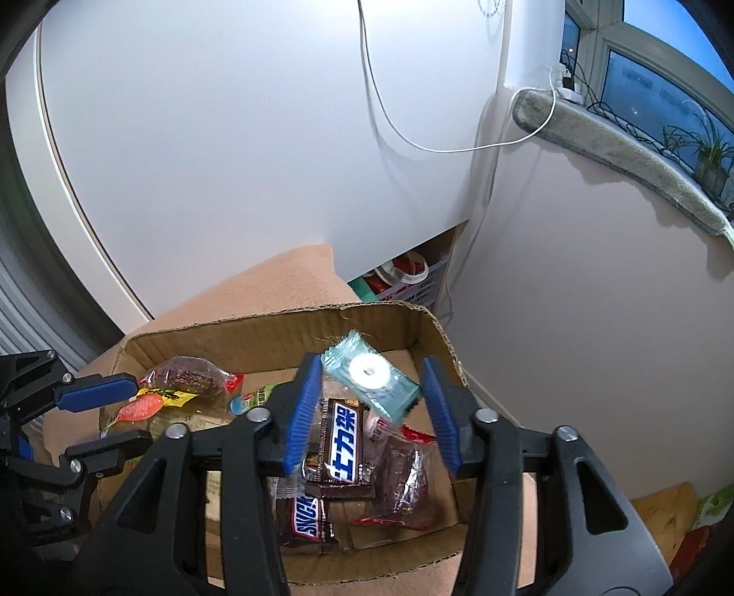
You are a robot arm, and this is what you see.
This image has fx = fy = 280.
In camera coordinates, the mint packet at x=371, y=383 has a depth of 4.6in.
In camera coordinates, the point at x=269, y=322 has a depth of 7.7in.
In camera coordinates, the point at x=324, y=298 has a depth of 11.4in.
